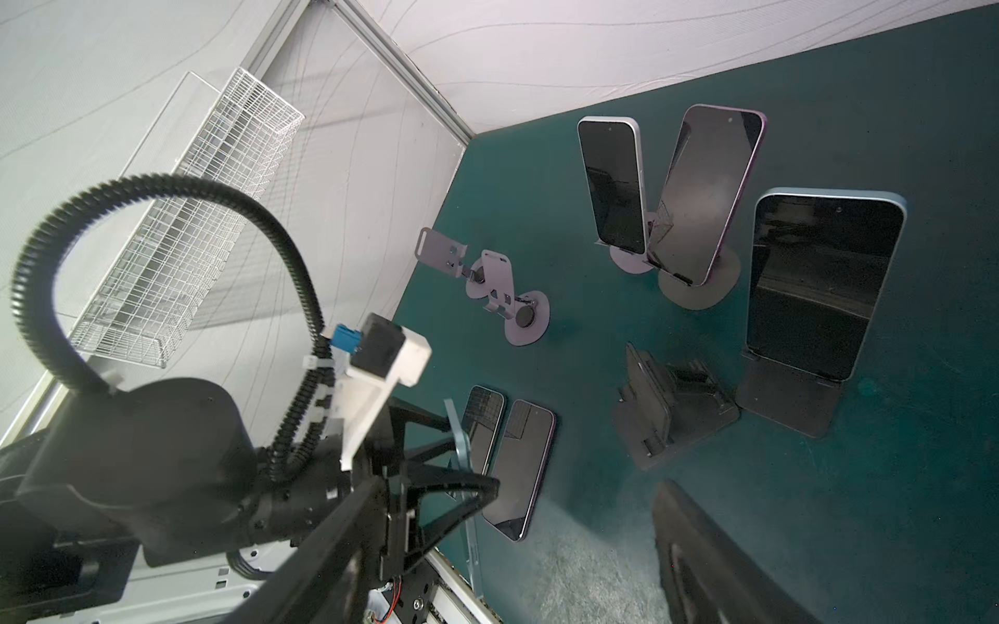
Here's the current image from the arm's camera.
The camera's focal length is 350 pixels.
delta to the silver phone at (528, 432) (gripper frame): Right 1.9 centimeters; down 26.3 centimeters; forward 27.5 centimeters
